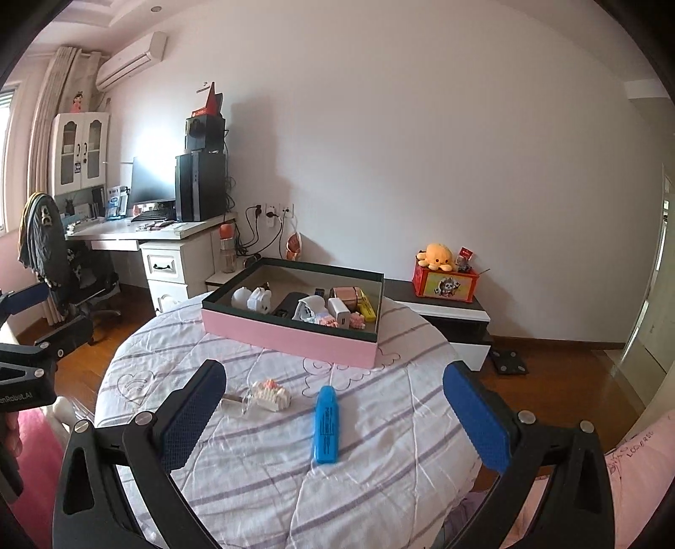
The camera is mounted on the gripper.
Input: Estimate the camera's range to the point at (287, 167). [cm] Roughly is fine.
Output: ~136 centimetres.
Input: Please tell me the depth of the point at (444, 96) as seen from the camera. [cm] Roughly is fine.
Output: ~106 centimetres.
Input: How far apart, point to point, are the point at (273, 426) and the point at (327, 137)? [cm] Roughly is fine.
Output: ~141 centimetres.
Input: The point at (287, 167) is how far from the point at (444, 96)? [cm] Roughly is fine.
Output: ~101 centimetres.
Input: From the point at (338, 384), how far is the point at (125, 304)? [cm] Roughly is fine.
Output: ~227 centimetres.
